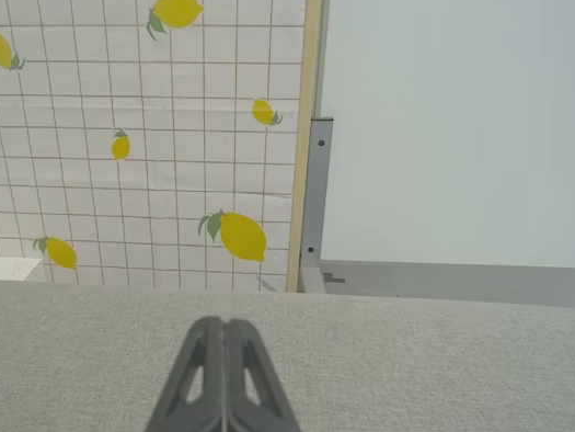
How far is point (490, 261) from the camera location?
1.138 m

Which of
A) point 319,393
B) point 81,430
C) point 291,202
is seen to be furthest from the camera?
point 291,202

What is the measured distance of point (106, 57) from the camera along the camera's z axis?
0.820m

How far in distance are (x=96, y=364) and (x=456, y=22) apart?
2.829 ft

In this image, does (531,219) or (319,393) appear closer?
(319,393)

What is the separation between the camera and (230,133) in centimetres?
86.8

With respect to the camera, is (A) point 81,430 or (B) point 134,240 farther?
(B) point 134,240

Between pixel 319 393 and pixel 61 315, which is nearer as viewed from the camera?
pixel 319 393

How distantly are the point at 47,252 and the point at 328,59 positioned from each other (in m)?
0.599

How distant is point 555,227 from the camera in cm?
111.3

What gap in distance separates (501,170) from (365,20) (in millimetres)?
370

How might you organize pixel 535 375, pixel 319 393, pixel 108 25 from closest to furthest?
pixel 319 393
pixel 535 375
pixel 108 25

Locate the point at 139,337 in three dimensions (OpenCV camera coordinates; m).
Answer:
(-0.101, 0.083, 0.357)

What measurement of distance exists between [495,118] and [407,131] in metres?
0.147

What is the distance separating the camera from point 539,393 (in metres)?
0.340

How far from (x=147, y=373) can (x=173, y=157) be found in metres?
0.600

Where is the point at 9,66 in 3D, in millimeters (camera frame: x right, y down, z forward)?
(-430, -235, 817)

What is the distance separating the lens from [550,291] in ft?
3.845

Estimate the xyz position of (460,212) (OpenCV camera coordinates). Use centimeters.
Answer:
(32.6, -0.3, 109.8)

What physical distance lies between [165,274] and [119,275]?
0.084 m

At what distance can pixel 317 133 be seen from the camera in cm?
100.5

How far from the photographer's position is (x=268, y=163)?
0.887 metres

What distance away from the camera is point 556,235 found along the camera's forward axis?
3.677 feet
